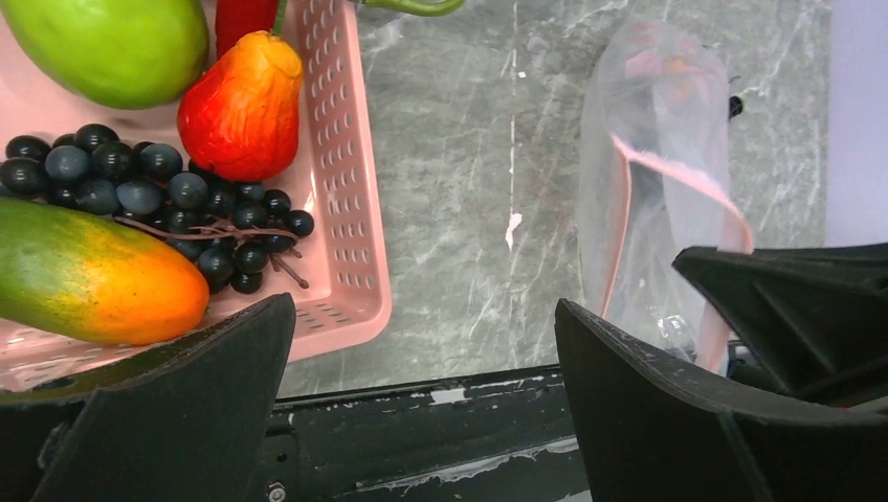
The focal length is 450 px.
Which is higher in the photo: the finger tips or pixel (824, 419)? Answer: The finger tips.
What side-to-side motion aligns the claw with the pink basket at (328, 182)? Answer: Left 6.8 cm.
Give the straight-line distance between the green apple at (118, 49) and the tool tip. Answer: 17.8 cm.
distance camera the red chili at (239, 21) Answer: 22.1 cm.
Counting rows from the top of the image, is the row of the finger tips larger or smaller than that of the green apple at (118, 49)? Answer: Larger.
